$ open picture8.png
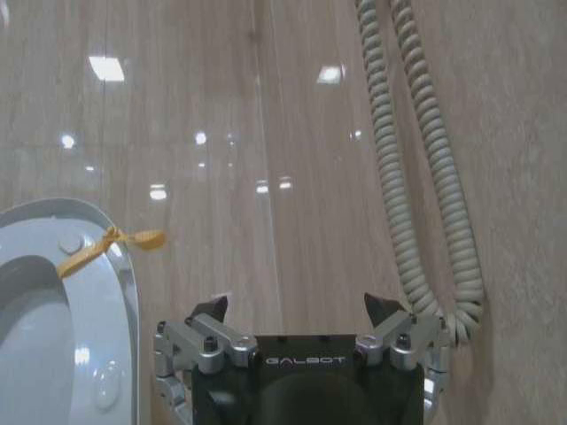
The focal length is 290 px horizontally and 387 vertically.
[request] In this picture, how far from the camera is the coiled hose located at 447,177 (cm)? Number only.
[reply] 20.0
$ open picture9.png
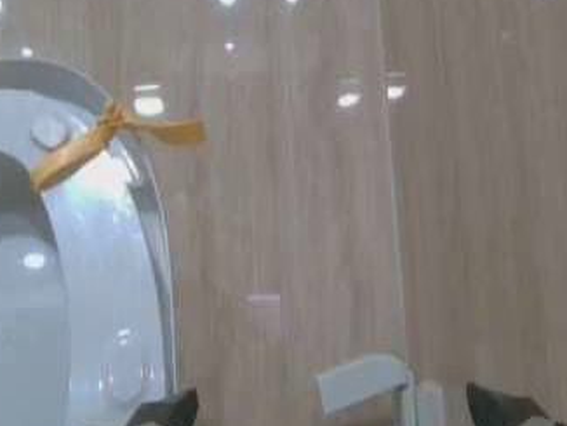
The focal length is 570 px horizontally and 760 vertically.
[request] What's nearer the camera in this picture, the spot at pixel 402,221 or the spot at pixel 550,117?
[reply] spot at pixel 550,117
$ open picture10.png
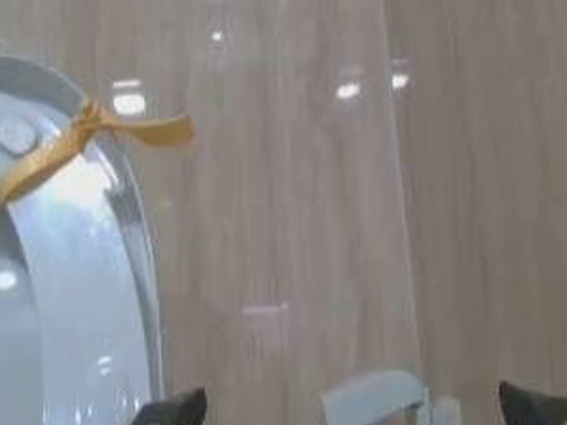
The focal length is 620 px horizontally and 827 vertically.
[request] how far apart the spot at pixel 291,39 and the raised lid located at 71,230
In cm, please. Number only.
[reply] 47.3
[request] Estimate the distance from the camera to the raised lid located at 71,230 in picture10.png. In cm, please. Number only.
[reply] 50.8
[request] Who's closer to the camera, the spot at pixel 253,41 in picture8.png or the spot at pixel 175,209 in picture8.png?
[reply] spot at pixel 175,209 in picture8.png
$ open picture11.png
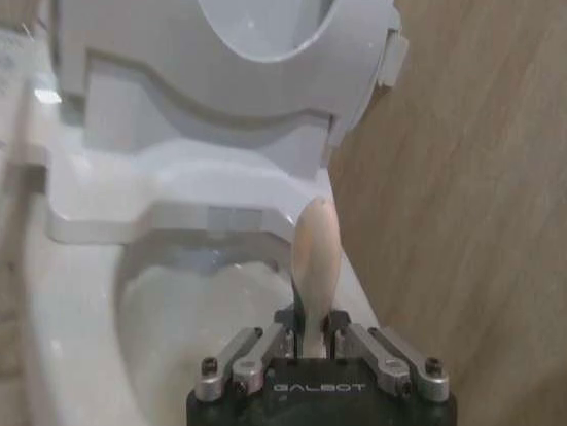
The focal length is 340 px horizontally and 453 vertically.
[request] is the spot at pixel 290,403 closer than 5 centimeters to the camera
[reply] No.
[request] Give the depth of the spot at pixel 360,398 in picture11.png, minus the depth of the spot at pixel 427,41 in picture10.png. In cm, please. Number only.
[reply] -58.4
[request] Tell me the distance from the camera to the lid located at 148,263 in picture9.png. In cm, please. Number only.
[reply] 49.2
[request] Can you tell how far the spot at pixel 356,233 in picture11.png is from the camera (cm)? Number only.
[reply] 84.4
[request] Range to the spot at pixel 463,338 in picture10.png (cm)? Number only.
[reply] 61.5
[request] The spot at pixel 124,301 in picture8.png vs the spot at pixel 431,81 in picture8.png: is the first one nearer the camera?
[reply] No.
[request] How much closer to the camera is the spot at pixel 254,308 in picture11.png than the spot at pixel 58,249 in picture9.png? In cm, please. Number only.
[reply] 8.1
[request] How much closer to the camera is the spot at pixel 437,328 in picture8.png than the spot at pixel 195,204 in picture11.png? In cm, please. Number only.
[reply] 25.2
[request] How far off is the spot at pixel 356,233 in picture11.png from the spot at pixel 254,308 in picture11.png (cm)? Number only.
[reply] 43.5
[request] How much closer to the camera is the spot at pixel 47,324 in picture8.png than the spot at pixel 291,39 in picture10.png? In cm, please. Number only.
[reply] 41.4
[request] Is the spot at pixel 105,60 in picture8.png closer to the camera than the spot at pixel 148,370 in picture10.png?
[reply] No.
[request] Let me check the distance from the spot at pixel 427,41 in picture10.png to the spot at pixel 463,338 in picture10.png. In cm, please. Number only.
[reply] 26.1
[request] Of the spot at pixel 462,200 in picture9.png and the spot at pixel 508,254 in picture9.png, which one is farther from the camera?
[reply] spot at pixel 462,200 in picture9.png
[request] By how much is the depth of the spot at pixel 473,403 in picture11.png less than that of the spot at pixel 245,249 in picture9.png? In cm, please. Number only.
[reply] 27.2
